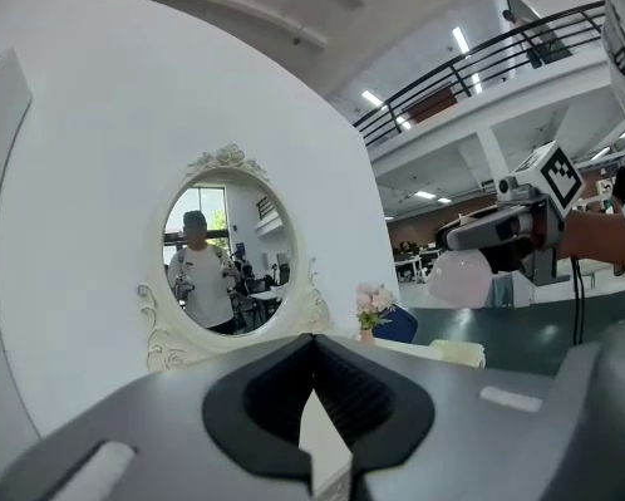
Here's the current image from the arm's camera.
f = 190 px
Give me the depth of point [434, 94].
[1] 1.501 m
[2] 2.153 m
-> [2]
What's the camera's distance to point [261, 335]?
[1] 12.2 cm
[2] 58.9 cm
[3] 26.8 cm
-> [2]
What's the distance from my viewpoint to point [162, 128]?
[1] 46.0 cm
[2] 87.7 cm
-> [1]
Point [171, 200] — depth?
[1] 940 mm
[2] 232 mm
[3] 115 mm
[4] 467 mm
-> [4]
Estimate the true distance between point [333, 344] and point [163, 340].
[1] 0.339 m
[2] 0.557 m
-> [2]
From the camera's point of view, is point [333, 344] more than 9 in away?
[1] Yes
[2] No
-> [2]
